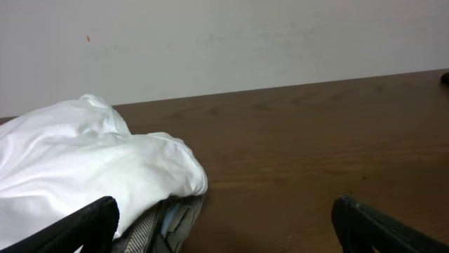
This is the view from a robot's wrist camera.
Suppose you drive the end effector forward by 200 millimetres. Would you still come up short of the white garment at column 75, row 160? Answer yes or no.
No.
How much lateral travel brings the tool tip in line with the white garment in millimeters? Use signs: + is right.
-146
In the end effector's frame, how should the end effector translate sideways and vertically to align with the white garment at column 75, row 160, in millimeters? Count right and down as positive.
[-146, 54]
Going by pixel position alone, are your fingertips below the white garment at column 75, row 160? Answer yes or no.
Yes.
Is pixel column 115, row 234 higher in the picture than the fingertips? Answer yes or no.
No.
